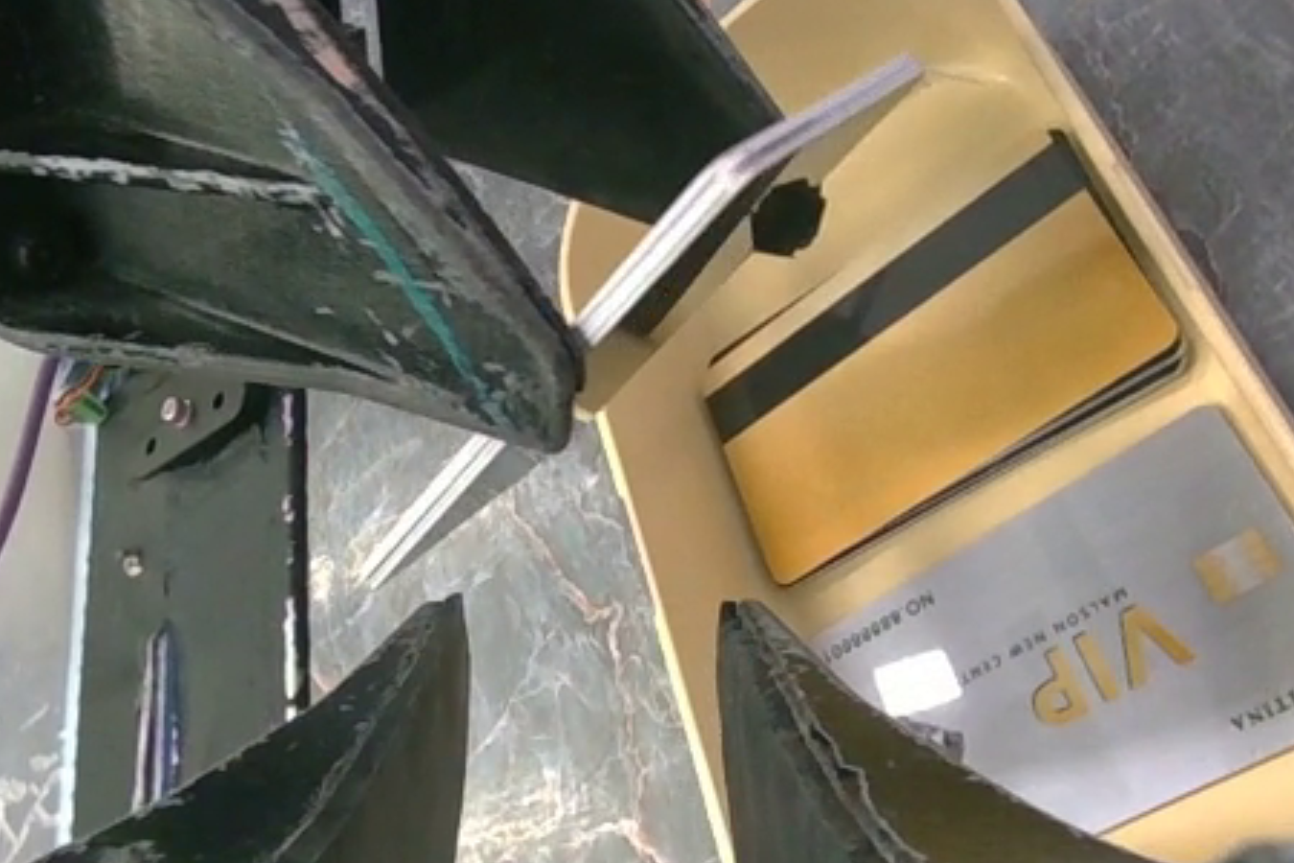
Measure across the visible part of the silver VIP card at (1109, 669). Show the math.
True span ≈ 5.3 cm
Endpoints: (1018, 515), (1184, 795)
Span in the image = sqrt((1184 - 1018)^2 + (795 - 515)^2) = 326 px
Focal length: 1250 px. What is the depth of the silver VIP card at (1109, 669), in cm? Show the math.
Depth = focal length * true span / span in the image = 1250 * 5.3 / 326 = 20.3 cm
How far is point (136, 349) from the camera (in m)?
0.148
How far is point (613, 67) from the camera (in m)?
0.173
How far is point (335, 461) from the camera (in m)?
0.370
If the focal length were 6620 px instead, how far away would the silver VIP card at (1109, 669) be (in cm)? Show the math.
Depth = focal length * true span / span in the image = 6620 * 5.3 / 326 = 107.6 cm
